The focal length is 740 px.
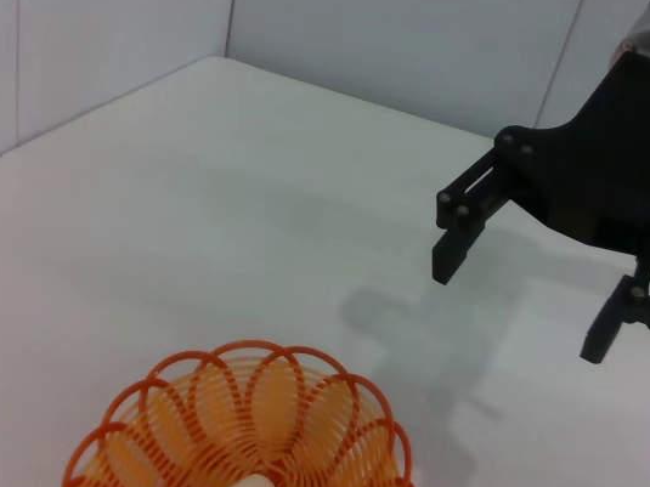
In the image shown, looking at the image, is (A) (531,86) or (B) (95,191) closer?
(B) (95,191)

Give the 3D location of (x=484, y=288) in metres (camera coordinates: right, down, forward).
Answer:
(0.120, 0.034, 0.559)

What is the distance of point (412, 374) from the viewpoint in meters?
0.454

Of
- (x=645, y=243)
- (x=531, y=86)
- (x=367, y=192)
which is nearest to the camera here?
(x=645, y=243)

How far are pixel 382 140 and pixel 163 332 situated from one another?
0.394 metres

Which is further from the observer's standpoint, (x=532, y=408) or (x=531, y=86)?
(x=531, y=86)

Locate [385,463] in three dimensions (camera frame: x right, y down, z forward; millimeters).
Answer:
(28, 103, 348)

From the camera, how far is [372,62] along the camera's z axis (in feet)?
2.831

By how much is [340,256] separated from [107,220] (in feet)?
0.555

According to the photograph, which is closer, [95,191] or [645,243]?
[645,243]

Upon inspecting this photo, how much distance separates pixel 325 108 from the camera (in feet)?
2.650

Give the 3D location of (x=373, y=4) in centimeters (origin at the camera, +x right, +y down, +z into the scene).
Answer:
(5.5, -27.1, 83.6)

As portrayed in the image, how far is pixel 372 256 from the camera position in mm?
561

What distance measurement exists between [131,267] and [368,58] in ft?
1.564

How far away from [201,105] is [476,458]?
1.536ft

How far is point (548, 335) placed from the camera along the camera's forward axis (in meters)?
0.523

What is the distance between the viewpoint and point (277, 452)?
36.1 cm

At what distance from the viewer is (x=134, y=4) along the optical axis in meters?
0.674

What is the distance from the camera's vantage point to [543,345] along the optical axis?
511 mm

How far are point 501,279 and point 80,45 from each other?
392 millimetres

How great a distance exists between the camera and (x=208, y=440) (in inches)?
13.89

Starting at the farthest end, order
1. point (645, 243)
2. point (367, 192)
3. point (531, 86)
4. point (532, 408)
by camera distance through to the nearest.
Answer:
point (531, 86) > point (367, 192) > point (532, 408) > point (645, 243)

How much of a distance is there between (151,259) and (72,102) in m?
0.211
